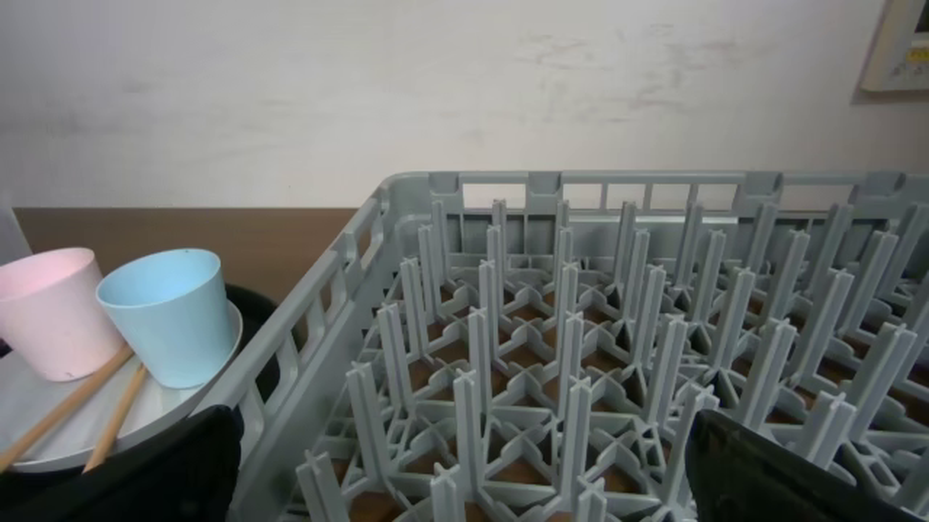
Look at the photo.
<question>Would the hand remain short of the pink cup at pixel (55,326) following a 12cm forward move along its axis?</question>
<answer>Yes</answer>
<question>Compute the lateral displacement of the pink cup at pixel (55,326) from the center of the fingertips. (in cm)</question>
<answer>28.7cm to the left</answer>
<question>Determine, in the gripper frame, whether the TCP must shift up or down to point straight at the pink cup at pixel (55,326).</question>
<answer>Down</answer>
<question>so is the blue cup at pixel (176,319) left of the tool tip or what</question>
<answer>Yes</answer>
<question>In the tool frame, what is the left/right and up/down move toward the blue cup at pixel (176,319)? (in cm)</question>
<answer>18.8cm to the left, 9.3cm down</answer>
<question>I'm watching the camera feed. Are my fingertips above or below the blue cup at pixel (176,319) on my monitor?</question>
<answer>Below</answer>
